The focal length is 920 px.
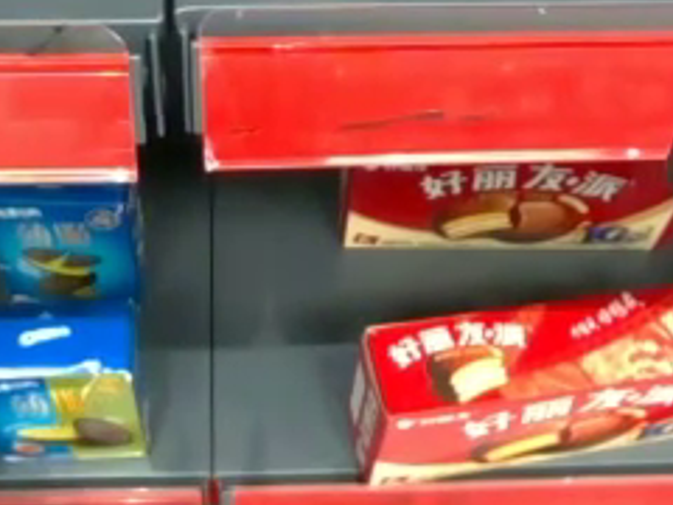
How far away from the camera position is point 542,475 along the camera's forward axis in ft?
1.958

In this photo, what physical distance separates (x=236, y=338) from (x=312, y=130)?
353 mm

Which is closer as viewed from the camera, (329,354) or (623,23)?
(623,23)

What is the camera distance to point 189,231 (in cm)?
64.2

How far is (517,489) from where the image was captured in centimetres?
59.5

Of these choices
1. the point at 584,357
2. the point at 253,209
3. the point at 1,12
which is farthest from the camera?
the point at 253,209

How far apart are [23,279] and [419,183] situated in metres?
0.250

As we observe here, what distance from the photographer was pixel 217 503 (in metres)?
0.567

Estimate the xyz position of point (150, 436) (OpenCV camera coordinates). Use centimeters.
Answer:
(-11.5, 11.1, 56.2)

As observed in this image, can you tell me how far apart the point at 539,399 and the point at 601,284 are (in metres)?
0.158

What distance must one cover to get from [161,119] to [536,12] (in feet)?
0.377

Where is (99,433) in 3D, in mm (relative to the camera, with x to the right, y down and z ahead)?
(-136, 103, 525)

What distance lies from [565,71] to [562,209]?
36.3cm

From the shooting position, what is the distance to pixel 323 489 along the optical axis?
22.61 inches

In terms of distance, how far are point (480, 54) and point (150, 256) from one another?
0.405 meters

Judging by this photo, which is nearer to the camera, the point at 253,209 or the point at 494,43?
the point at 494,43

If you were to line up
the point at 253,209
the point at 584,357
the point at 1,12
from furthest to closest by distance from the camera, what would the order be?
the point at 253,209 → the point at 584,357 → the point at 1,12

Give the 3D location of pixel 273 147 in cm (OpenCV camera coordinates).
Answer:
(-1.9, -3.1, 26.9)

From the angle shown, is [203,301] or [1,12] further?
[203,301]

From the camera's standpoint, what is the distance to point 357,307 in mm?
623

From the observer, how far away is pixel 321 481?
1.877 feet

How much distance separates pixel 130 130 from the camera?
258 millimetres

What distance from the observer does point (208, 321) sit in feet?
2.002
